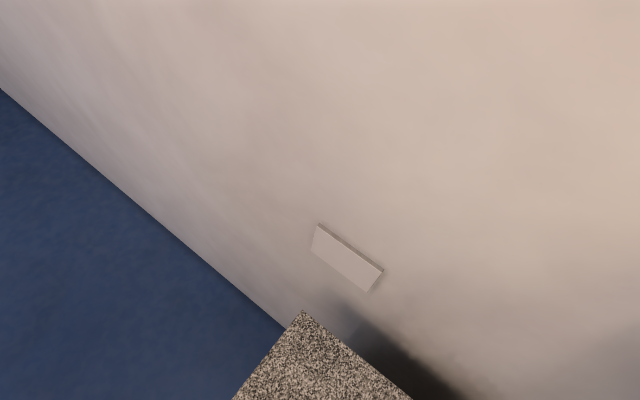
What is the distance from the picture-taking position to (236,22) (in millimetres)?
462

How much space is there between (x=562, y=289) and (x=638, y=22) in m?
0.31

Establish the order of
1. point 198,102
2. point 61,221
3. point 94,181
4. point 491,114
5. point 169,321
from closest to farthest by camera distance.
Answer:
point 491,114
point 198,102
point 169,321
point 61,221
point 94,181

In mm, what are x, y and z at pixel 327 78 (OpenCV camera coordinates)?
(10, -156, 427)

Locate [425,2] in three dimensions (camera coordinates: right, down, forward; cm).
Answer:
(9.5, -17.8, 30.0)

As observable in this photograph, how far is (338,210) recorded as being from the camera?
61.1 cm

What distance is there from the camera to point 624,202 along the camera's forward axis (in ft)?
1.00

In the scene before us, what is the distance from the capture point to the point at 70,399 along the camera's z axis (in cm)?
128.6

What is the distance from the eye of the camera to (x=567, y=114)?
28.9cm

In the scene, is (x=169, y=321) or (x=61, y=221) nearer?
(x=169, y=321)

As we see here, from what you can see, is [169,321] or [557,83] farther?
[169,321]

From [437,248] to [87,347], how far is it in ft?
5.08

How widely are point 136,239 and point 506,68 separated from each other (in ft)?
5.88

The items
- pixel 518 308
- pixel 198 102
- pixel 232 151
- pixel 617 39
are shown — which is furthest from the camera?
pixel 232 151

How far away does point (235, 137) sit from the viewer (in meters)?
0.67

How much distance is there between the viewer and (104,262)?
1594 mm

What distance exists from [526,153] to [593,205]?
80 mm

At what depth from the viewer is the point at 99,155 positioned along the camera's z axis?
1.59 meters

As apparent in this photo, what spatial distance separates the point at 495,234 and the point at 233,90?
0.46 meters

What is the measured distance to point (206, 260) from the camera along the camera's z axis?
163.3 cm

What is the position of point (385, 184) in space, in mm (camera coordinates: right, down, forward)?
(96, -23, 488)

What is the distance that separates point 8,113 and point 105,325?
1.55 meters
